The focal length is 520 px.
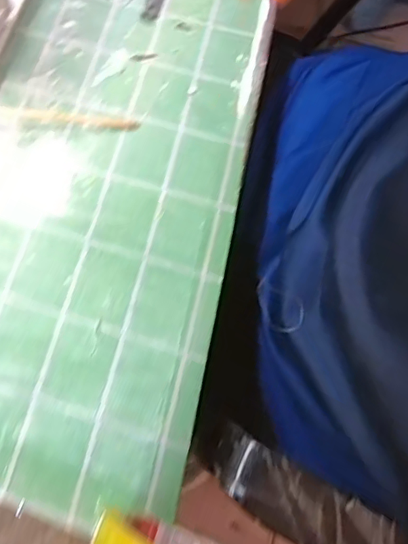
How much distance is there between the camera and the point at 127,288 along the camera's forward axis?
1.078ft

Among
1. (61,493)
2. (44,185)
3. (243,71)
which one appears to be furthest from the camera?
(243,71)

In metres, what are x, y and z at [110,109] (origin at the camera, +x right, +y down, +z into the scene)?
(-0.069, -0.119, 0.353)

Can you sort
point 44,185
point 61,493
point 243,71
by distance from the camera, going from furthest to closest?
point 243,71, point 44,185, point 61,493

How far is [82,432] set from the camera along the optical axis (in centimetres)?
31.2

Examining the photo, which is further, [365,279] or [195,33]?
[195,33]

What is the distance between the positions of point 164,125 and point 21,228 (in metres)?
0.121

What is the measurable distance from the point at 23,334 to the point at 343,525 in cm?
22.4

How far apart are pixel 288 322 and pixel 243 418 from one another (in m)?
0.203

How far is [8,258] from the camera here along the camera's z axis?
1.061 feet

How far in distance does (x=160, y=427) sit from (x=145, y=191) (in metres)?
0.141

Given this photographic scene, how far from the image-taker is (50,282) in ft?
1.067

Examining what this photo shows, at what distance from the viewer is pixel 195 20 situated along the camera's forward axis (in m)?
0.376

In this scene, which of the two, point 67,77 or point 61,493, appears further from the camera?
point 67,77

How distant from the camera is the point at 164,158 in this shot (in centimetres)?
35.0

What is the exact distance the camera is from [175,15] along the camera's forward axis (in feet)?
1.228

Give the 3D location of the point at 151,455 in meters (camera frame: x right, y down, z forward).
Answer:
(-0.032, 0.096, 0.317)

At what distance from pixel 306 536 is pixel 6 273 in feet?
0.786

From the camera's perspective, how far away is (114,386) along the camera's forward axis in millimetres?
317

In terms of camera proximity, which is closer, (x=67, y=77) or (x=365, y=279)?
(x=365, y=279)

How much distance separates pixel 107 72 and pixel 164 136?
6.8cm

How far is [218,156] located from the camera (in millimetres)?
354

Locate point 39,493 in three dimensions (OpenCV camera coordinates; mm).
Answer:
(-91, 113, 303)
